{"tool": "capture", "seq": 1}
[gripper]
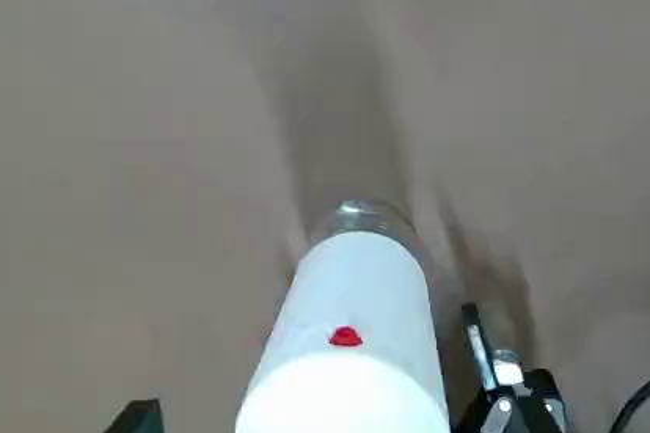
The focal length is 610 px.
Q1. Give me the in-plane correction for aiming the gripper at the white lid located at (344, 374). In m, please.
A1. Right 0.001 metres, then up 0.011 metres

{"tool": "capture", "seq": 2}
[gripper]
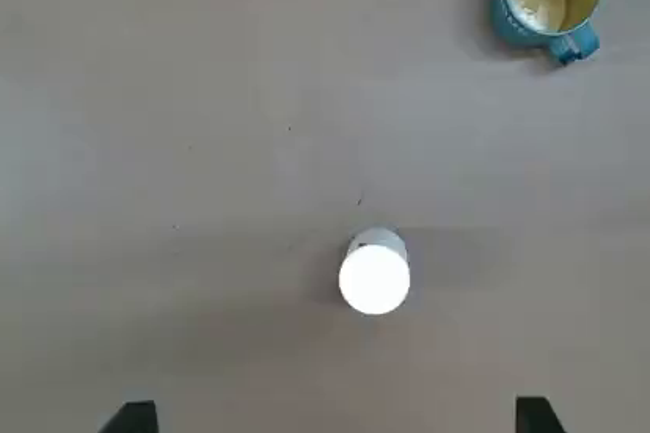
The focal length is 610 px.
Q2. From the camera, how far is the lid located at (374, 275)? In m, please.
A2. 0.493 metres

